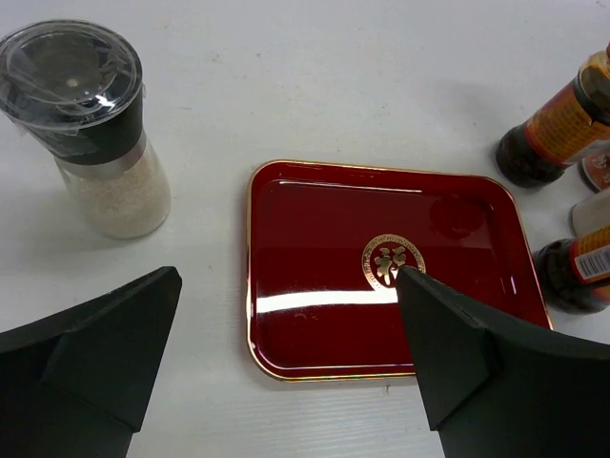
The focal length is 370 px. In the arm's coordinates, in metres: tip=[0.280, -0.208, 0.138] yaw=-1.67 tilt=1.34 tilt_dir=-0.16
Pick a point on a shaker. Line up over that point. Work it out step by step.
Shaker: at (71, 73)
Spot straight below the gripper: (253, 329)
Error right in the picture ≈ -0.098 m
Error up in the picture ≈ 0.085 m
Picture right, in the arm's axes = (cos(yaw), sin(yaw)) = (cos(-1.67), sin(-1.67)) = (-0.099, -0.995)
Picture up, in the arm's axes = (-sin(yaw), cos(yaw)) = (0.995, -0.099)
Move = error right × picture right + error up × picture up = -0.098 × (-0.099, -0.995) + 0.085 × (0.995, -0.099) = (0.094, 0.089) m
Goal = tip + move = (0.280, -0.208) + (0.094, 0.089) = (0.374, -0.119) m
Distance to move = √(0.094² + 0.089²) = 0.129 m
Already lined up (within 0.02 m)? 0.129 ≥ 0.02, so no
